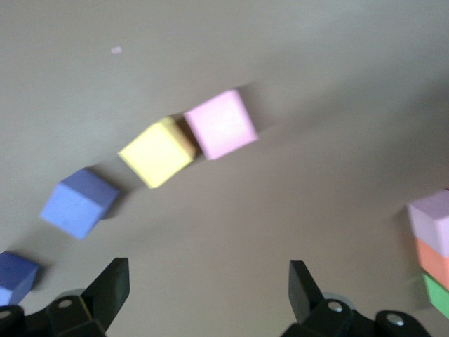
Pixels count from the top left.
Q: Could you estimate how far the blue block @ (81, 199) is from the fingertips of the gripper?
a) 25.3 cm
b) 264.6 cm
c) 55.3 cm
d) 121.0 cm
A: a
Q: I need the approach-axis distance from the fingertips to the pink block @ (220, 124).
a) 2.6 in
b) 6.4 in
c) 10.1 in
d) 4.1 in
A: b
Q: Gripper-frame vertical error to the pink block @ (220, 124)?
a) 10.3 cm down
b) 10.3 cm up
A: b
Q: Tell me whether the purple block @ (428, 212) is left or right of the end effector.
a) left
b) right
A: b
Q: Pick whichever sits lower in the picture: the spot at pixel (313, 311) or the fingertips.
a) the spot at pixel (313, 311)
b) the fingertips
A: a
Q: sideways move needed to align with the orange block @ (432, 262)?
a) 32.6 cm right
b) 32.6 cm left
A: a
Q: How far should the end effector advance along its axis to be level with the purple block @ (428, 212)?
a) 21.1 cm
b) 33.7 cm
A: a
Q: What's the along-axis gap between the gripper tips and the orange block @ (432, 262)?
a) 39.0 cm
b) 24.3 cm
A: b
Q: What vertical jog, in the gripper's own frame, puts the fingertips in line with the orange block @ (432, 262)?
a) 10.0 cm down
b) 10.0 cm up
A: a
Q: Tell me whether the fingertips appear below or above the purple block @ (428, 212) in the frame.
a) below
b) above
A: a
